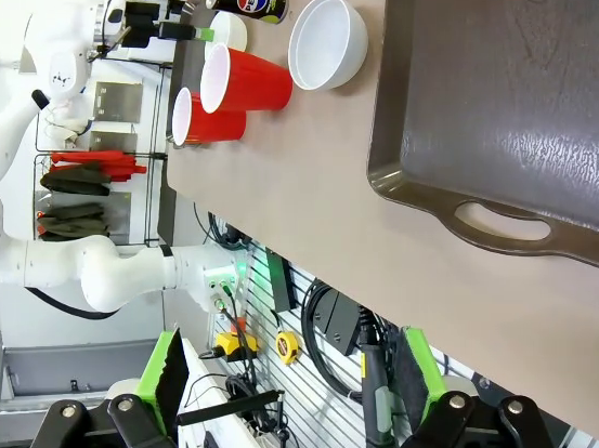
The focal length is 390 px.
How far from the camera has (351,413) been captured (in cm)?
63.6

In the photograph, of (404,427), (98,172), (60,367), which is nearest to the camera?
(404,427)

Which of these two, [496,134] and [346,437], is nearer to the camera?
[496,134]

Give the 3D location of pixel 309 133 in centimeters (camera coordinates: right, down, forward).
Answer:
(1.3, -11.8, 50.2)

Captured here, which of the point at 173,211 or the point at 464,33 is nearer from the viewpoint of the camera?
the point at 464,33

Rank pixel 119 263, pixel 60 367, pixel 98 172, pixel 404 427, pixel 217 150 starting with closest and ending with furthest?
1. pixel 404 427
2. pixel 217 150
3. pixel 119 263
4. pixel 98 172
5. pixel 60 367

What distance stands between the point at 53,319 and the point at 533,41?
5.17 m

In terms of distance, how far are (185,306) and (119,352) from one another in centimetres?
160.7

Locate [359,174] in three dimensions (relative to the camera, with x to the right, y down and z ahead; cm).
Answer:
(6.6, -5.4, 42.5)

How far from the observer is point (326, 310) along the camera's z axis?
2.259ft

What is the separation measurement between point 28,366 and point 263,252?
4813mm

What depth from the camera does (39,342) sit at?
158.46 inches

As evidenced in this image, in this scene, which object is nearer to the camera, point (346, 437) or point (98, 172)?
point (346, 437)

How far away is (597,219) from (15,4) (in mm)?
4656

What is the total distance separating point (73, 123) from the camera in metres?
3.50

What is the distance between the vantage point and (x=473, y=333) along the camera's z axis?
0.986 feet

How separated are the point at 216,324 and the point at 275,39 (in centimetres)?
84.4

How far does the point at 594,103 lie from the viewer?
208 millimetres

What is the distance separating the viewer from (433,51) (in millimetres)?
327

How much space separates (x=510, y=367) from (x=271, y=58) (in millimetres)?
537

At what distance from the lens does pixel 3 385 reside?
11.843 ft

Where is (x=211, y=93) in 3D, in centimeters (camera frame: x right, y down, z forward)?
(-11.9, -18.0, 51.0)

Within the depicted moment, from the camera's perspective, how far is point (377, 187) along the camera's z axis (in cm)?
36.6
